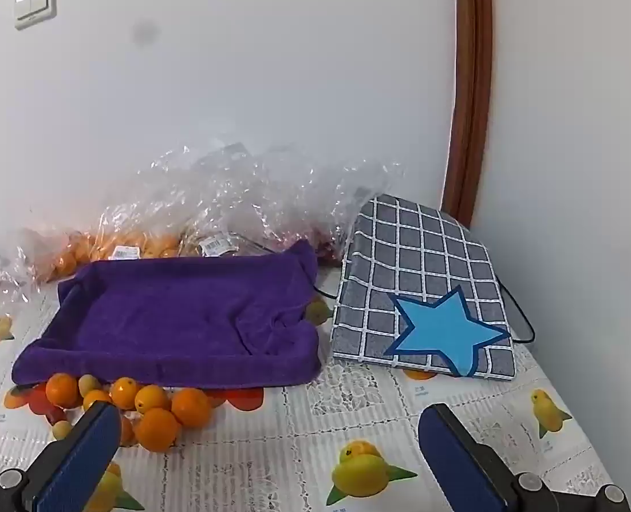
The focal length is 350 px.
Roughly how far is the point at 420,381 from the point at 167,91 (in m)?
0.592

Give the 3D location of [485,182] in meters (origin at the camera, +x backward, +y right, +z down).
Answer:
(-0.647, 0.346, -0.156)

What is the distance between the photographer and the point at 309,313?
0.471m

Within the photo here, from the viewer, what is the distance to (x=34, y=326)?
391 mm

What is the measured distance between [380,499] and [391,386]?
0.446 ft

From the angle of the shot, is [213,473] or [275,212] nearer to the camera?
[213,473]

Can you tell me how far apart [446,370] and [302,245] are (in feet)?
0.893

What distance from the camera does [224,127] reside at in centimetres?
58.5

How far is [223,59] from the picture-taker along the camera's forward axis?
1.734ft

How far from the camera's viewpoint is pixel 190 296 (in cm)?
47.6

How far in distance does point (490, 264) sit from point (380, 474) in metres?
0.380

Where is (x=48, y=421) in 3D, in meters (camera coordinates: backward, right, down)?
(-0.262, -0.280, 0.169)

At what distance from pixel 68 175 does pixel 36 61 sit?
24.9 centimetres

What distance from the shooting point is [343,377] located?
0.371m

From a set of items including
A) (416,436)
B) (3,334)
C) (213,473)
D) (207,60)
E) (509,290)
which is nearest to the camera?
(213,473)

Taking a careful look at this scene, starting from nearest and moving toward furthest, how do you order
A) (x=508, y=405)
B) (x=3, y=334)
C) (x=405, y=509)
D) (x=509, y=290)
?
(x=405, y=509) < (x=508, y=405) < (x=3, y=334) < (x=509, y=290)

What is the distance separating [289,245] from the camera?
0.551 metres

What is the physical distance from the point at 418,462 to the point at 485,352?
0.167 meters

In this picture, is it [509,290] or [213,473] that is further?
[509,290]

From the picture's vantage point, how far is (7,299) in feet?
1.336

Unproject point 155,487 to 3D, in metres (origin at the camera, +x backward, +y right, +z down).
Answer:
(-0.236, -0.136, 0.201)

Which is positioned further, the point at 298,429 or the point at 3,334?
the point at 3,334

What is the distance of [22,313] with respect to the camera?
41.1 centimetres
